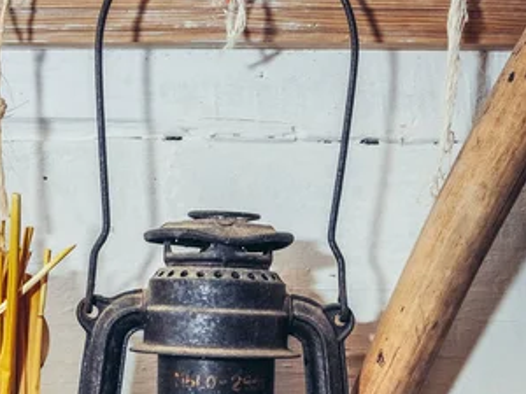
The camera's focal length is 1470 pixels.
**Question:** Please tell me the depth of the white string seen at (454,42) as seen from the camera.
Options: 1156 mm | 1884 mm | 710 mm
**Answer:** 710 mm

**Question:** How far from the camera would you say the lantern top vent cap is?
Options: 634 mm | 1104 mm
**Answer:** 634 mm

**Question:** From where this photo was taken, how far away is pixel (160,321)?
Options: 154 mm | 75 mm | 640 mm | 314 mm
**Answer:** 640 mm

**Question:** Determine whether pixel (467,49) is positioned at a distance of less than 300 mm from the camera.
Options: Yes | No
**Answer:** No

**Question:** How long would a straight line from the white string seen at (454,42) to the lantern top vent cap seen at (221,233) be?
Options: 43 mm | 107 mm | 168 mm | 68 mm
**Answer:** 168 mm

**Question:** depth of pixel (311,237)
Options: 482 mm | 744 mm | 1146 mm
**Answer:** 744 mm

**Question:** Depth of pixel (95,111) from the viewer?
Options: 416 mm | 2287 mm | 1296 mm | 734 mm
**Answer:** 734 mm

